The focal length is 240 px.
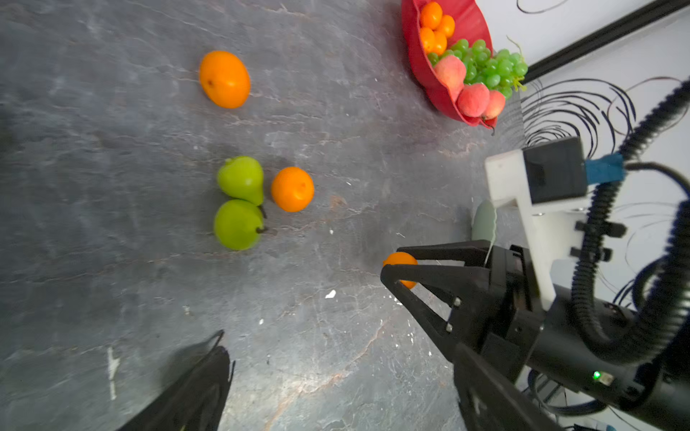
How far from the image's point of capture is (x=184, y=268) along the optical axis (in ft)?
0.512

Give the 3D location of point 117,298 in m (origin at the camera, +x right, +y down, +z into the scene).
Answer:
(-0.127, 0.042, 0.135)

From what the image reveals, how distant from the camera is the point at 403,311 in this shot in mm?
276

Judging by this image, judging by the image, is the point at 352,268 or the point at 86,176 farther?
the point at 352,268

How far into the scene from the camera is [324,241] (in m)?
0.223

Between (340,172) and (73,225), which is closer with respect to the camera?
(73,225)

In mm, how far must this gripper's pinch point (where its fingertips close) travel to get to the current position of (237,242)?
98

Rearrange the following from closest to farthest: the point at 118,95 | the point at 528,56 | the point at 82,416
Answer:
1. the point at 82,416
2. the point at 118,95
3. the point at 528,56

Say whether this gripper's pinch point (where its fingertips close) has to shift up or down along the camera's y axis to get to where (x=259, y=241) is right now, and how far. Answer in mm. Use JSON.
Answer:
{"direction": "up", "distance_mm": 34}

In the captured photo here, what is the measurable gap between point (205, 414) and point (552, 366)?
18.9cm

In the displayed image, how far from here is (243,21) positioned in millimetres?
202

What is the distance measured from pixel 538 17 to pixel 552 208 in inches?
27.15

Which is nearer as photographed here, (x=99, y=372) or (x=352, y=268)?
(x=99, y=372)

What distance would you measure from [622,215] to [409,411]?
655 mm

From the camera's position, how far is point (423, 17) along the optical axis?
359mm

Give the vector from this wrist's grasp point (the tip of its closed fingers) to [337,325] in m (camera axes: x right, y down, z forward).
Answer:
(-0.004, 0.041, 0.127)

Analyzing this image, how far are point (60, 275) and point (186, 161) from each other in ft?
0.279

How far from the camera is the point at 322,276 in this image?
0.715ft

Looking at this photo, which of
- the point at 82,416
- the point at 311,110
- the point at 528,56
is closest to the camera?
the point at 82,416

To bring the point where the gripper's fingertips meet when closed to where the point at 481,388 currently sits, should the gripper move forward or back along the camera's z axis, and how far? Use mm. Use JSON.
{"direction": "back", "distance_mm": 20}

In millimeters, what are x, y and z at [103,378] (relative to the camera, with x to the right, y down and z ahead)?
(-128, 80, 128)

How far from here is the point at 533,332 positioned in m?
0.129

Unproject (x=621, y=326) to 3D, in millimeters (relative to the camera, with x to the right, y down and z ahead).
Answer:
(159, 58, 138)

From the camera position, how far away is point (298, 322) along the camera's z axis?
7.81 inches

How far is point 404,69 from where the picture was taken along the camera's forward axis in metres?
0.339

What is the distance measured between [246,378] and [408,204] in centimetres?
23.9

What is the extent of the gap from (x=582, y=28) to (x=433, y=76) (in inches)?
23.97
